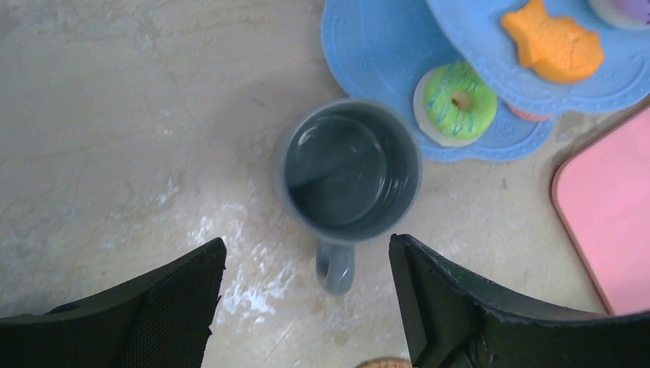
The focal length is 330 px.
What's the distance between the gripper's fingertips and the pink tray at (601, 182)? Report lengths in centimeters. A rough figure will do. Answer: around 33 centimeters
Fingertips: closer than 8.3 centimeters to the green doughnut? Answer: nope
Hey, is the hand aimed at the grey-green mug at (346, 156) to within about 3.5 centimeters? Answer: nope
